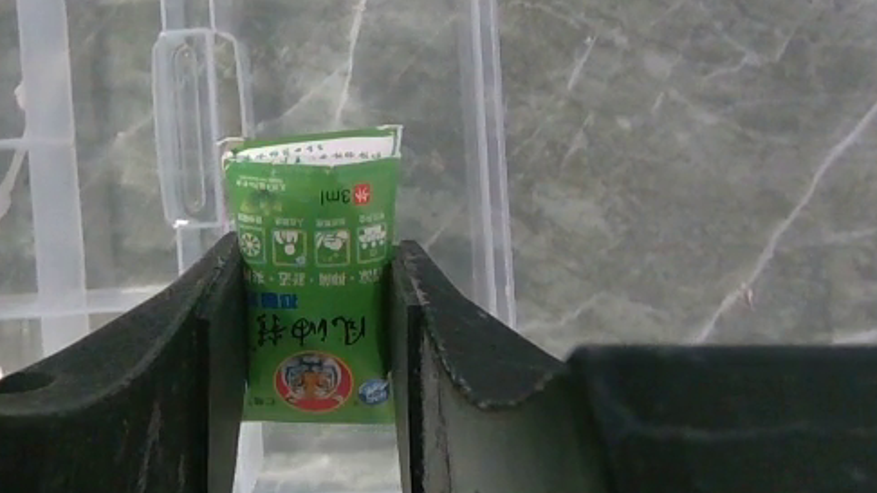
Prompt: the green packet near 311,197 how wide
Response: Probably around 2.6 cm.

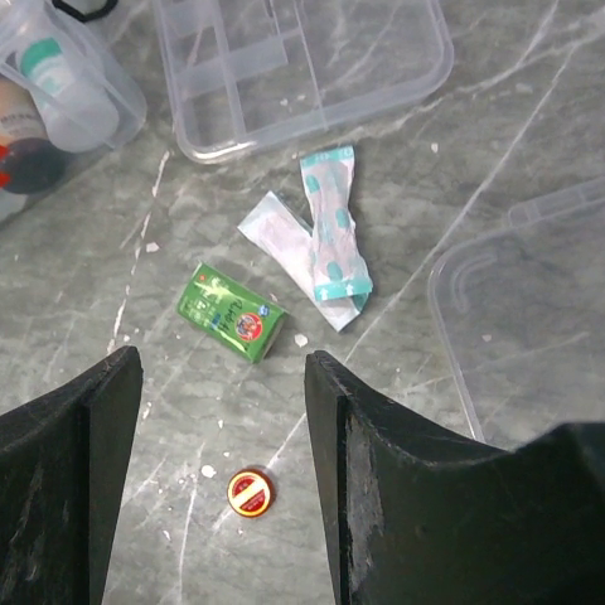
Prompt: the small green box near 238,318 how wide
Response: Probably around 3.3 cm.

